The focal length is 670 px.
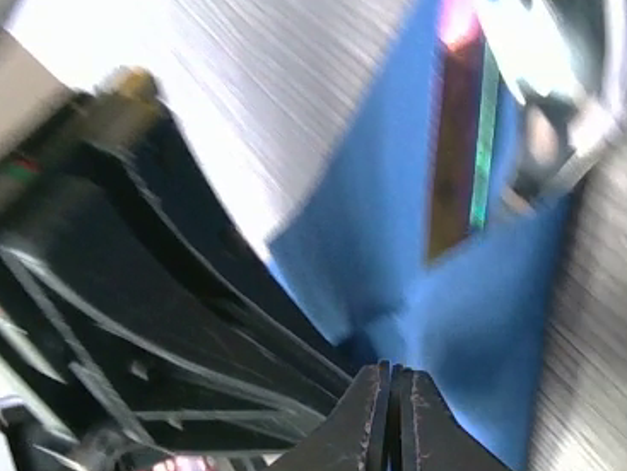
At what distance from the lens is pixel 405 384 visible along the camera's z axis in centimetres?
12.7

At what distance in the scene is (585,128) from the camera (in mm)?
103

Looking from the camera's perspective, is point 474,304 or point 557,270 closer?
point 557,270

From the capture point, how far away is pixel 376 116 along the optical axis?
178 millimetres

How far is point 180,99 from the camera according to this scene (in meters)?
0.361

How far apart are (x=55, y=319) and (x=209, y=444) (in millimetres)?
69

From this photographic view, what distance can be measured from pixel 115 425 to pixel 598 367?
0.149m

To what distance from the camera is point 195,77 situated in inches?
12.74

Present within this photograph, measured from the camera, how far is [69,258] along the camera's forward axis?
0.155 metres

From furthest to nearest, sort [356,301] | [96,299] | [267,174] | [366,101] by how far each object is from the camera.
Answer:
[267,174], [356,301], [366,101], [96,299]

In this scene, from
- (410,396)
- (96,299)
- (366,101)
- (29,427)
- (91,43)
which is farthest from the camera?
(91,43)

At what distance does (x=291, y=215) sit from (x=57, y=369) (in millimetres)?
106

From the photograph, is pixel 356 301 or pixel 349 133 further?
pixel 356 301

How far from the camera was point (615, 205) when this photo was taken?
110 mm

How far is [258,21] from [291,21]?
0.091ft

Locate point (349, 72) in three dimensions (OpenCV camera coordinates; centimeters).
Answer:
(1.0, -4.4, 18.7)

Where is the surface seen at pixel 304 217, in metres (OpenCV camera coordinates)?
(-0.002, -0.006, 0.233)

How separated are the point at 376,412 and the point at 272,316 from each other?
0.267 ft

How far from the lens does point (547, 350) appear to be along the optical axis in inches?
5.39

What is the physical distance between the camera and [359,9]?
17.3cm

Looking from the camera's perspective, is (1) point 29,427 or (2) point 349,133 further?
(1) point 29,427

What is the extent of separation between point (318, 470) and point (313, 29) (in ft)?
0.479

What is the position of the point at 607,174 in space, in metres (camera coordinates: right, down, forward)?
(0.050, -0.011, 0.110)
